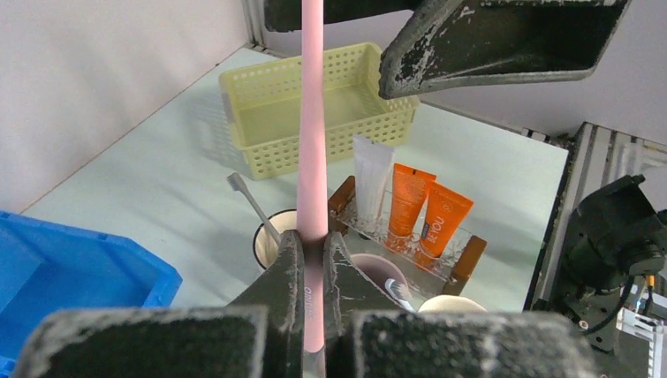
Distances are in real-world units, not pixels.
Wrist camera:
Q1. So how far is the point at (557, 218) from the point at (344, 159)?
A1. 32.8 cm or so.

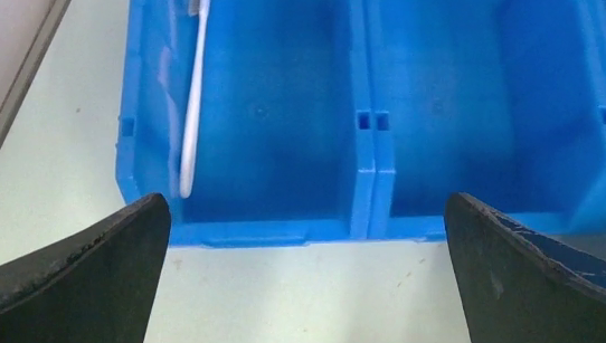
Q2. So how far is the point at (280, 254) from the point at (91, 263)?
A2. 29.3 cm or so.

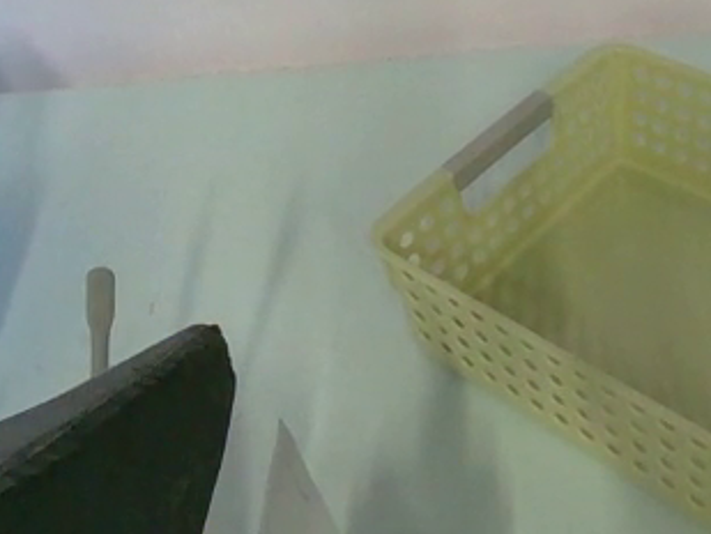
Q3. So how far is the point at (445, 254) from the point at (629, 24)?
A3. 32.1 cm or so.

